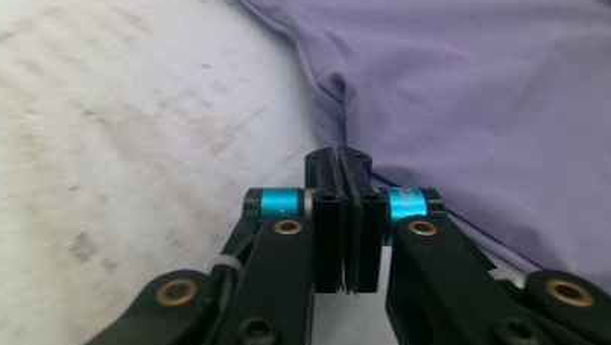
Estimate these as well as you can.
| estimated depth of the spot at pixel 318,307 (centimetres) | 10.0 |
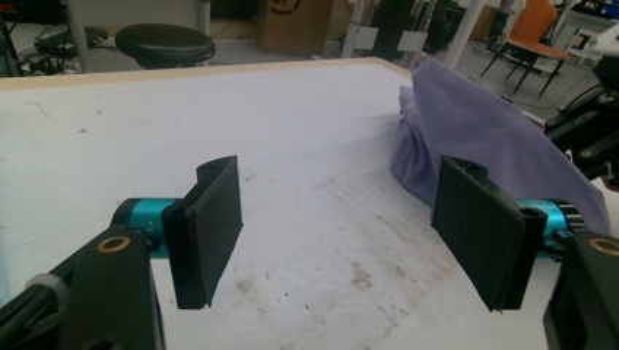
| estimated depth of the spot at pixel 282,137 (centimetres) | 32.9 |
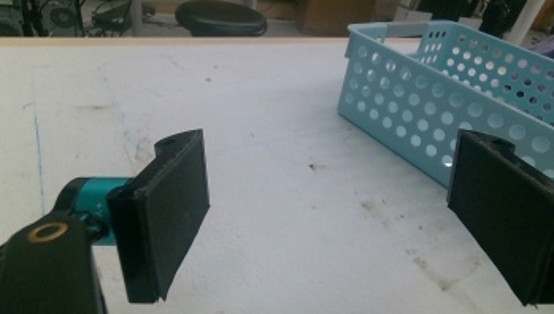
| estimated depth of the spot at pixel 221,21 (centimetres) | 113.1 |
